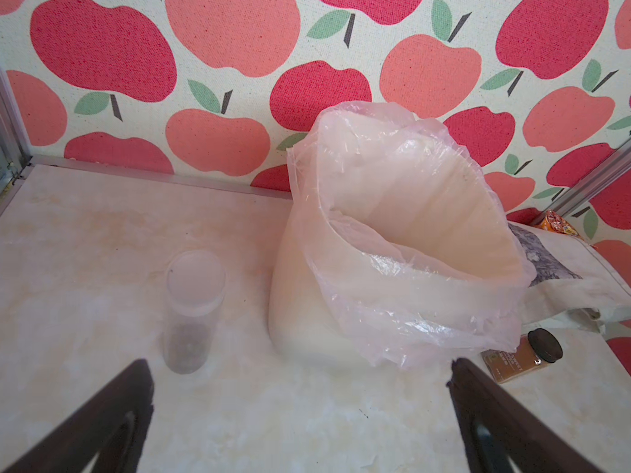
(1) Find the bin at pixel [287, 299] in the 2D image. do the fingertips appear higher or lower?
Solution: lower
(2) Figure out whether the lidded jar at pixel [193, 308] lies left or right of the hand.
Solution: left
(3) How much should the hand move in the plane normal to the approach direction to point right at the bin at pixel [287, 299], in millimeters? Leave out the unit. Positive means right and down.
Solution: [-17, 167]
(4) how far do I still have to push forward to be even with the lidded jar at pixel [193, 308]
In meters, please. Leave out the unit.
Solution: 0.129
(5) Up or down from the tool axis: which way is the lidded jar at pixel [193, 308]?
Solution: down
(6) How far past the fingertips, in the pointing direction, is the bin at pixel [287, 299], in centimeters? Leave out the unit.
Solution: 20.1
